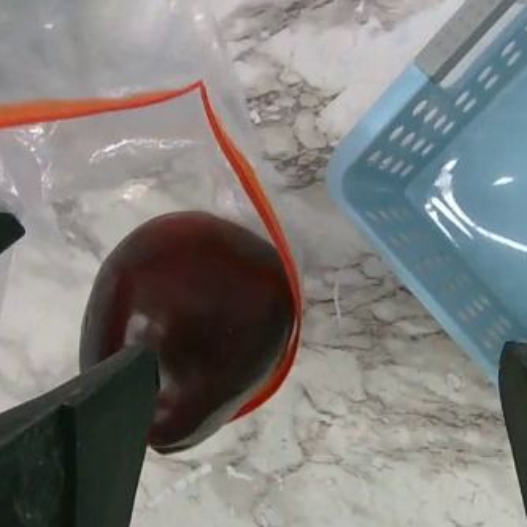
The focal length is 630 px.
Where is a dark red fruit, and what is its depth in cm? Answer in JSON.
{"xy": [192, 289], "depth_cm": 21.2}
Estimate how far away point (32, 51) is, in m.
0.41
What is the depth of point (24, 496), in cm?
8.7
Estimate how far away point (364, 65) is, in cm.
34.5
